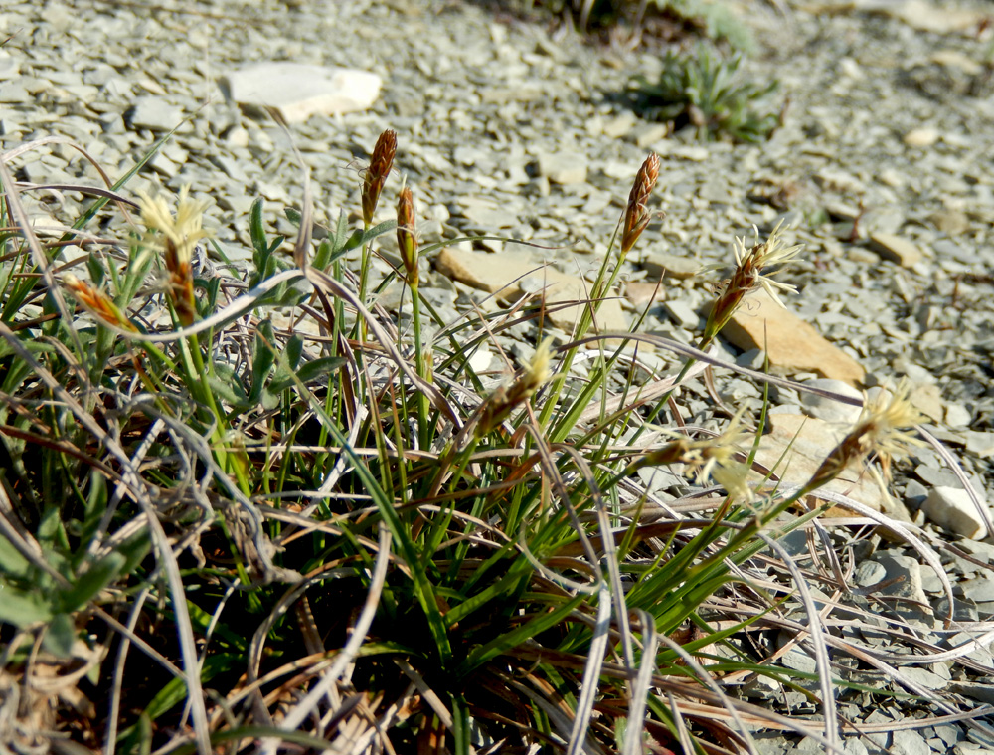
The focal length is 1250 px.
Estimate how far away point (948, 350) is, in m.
0.32
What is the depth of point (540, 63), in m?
0.45
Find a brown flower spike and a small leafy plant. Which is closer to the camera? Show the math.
Brown flower spike: pixel (639, 203), depth ≈ 19.7 cm
Small leafy plant: pixel (708, 97), depth ≈ 42.2 cm
Comparison: 19.7 < 42.2
Closer to the camera: brown flower spike
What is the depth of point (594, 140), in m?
0.41
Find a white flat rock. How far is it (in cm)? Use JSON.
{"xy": [302, 89], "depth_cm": 37.1}
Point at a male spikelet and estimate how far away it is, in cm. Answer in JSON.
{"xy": [176, 246], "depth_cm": 17.0}
